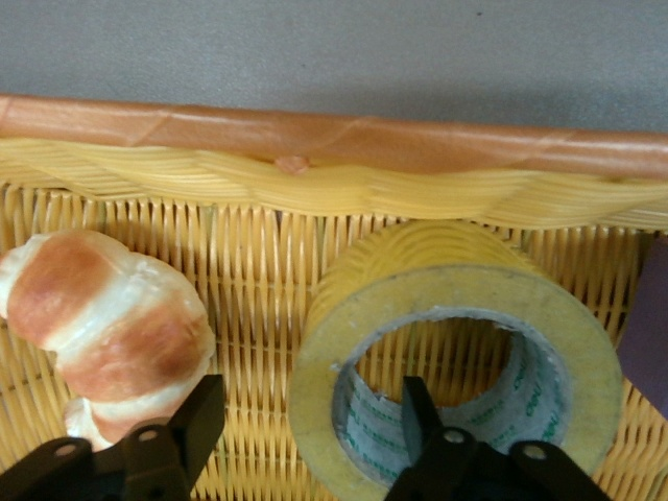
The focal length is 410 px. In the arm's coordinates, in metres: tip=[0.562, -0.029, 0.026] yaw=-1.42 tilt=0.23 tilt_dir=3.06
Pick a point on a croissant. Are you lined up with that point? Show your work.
Croissant: at (104, 325)
Where the gripper would land: (311, 407)
Error right in the picture: about -0.066 m
Error up in the picture: about 0.047 m
Picture right, in the arm's axes = (cos(yaw), sin(yaw)) = (cos(-1.42), sin(-1.42)) = (0.150, -0.989)
Picture up, in the arm's axes = (-sin(yaw), cos(yaw)) = (0.989, 0.150)
Move = error right * picture right + error up * picture up = -0.066 * (0.150, -0.989) + 0.047 * (0.989, 0.150) = (0.037, 0.072) m
Target = tip + move = (0.562, -0.029) + (0.037, 0.072) = (0.599, 0.043) m
Length of the move = sqrt(0.037^2 + 0.072^2) = 0.081 m
Lined up (within 0.02 m)? 0.081 >= 0.02, so no
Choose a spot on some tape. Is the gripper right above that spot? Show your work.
Tape: at (569, 344)
Where the gripper would land: (311, 407)
Error right in the picture: about 0.084 m
Error up in the picture: about 0.043 m
Picture right, in the arm's axes = (cos(yaw), sin(yaw)) = (cos(-1.42), sin(-1.42)) = (0.150, -0.989)
Picture up, in the arm's axes = (-sin(yaw), cos(yaw)) = (0.989, 0.150)
Move = error right * picture right + error up * picture up = 0.084 * (0.150, -0.989) + 0.043 * (0.989, 0.150) = (0.055, -0.077) m
Target = tip + move = (0.562, -0.029) + (0.055, -0.077) = (0.617, -0.106) m
Length of the move = sqrt(0.055^2 + (-0.077)^2) = 0.095 m
Lined up (within 0.02 m)? 0.095 >= 0.02, so no
